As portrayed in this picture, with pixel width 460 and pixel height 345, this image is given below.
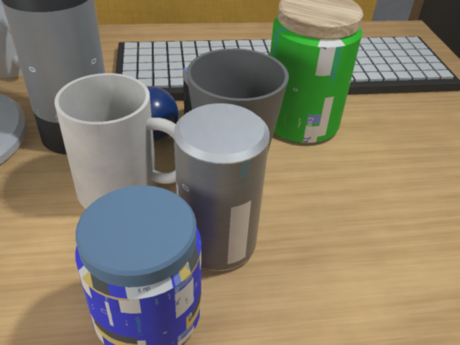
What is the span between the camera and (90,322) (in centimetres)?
34.4

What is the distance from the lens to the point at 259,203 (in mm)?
352

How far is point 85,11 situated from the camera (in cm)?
40.3

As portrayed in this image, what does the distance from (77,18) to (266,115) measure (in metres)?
0.180

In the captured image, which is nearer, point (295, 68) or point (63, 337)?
point (63, 337)

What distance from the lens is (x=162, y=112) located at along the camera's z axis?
0.468m

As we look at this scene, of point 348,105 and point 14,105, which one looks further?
point 348,105

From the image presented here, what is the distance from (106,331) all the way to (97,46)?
25.8cm

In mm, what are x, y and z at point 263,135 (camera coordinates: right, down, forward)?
(23, -25, 318)

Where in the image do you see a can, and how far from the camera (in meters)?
[222,179], 0.311 meters

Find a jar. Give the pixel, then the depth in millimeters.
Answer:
[140,266], 264 millimeters

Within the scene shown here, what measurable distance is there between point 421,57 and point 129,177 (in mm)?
447

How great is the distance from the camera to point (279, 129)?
505 mm

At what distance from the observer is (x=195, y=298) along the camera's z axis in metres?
0.315

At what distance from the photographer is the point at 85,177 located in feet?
1.296

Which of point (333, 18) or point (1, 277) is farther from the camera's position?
point (333, 18)

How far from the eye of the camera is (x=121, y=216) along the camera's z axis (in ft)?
0.956

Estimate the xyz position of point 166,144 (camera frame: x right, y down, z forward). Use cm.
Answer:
(-6.8, -3.0, 50.1)

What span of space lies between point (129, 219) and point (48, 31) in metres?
0.200
